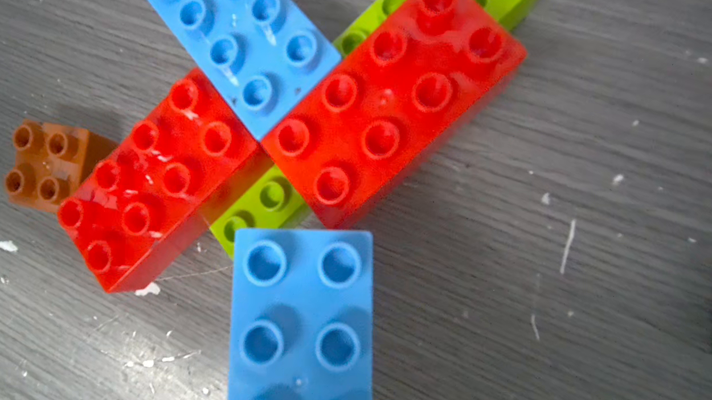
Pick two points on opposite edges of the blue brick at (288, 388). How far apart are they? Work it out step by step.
Physical size ≈ 3.0 cm
Edge pixels: (228, 386), (371, 393)
Apparent size = √((371 − 228)² + (393 − 386)²) = 143 px
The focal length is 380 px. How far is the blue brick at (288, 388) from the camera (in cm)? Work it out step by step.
Distance from the camera = focal length × physical size / apparent size = 380 × 3.0 / 143 = 8.0 cm
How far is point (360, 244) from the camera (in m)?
0.081
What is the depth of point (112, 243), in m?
0.122
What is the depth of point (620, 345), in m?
0.118
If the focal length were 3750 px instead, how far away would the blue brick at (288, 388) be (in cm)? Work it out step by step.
Distance from the camera = focal length × physical size / apparent size = 3750 × 3.0 / 143 = 78.7 cm
